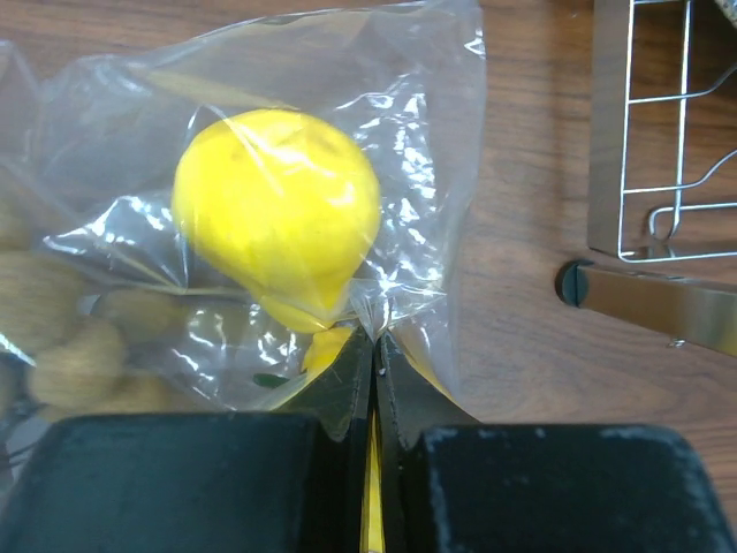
**the depth at the yellow lemon at (278,212)? Reply in plain English.**
It's about 13.4 centimeters away.

**Give the depth of point (479,118) relative to the camera. Reply in plain English.**
Point (479,118) sits about 20.4 centimeters away.

**Which is at less depth: point (37,96) or point (675,459)? Reply in plain English.**
Closer: point (675,459)

**What is the distance between the camera and point (484,143)? Reply in plain English.**
Close to 21.0 centimeters.

**Measure the straight-line distance from the yellow lemon at (278,212) to point (403,189). Reply in plain English.**
About 7.5 centimeters apart.

**Of point (387,57) and point (491,341), which has the smaller depth? Reply in plain English.**
Point (387,57).

**What's the camera's distance to point (403,189)? Reply in plain English.**
Estimated at 19.4 centimeters.

